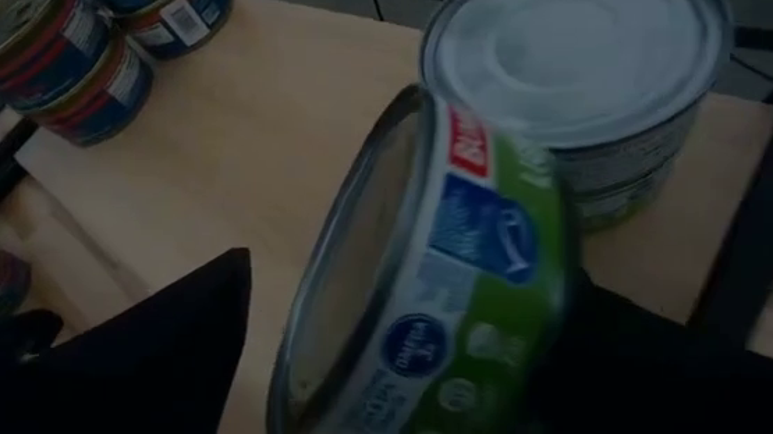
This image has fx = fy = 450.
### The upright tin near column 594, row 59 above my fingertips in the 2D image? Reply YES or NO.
YES.

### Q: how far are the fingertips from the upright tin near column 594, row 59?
The upright tin near column 594, row 59 is 92 mm away.

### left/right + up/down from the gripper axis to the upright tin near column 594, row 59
Move the gripper 68 mm to the right and 44 mm up.

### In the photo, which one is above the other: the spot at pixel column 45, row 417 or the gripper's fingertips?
In the photo, the gripper's fingertips are above the spot at pixel column 45, row 417.

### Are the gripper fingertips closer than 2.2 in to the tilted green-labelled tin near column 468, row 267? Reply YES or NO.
YES

